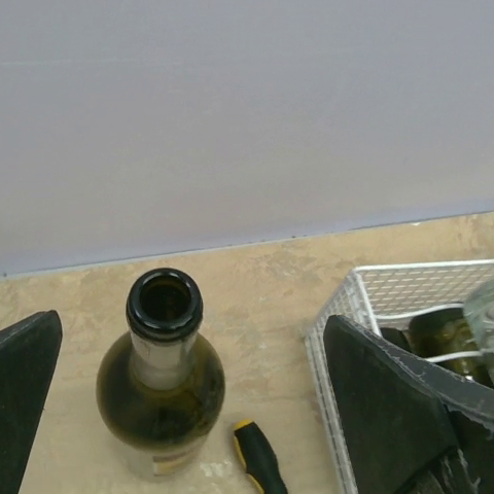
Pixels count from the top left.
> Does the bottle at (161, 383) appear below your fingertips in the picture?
yes
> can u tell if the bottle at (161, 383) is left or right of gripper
left
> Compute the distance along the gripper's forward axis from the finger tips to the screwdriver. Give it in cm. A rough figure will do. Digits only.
5
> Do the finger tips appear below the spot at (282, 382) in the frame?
no
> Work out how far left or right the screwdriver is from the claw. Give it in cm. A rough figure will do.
right 4
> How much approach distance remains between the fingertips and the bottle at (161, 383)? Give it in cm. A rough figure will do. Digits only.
1
